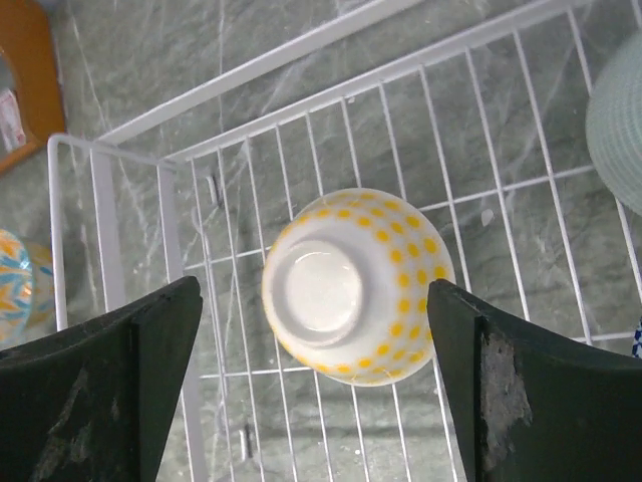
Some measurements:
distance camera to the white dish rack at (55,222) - 23 cm
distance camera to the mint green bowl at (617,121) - 17 cm
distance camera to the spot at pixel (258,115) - 34 cm
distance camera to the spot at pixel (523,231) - 25 cm
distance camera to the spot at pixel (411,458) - 28 cm
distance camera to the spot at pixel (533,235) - 25 cm
